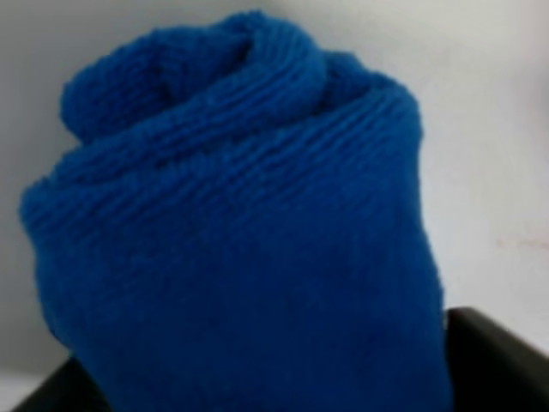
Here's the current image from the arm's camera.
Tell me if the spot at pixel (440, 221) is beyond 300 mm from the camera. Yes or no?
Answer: no
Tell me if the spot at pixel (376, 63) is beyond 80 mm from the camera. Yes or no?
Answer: yes
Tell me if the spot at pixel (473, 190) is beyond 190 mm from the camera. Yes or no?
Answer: no
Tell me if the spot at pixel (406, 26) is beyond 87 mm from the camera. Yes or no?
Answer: yes
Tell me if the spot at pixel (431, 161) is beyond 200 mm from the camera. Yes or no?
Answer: no
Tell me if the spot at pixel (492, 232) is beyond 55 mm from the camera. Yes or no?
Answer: yes
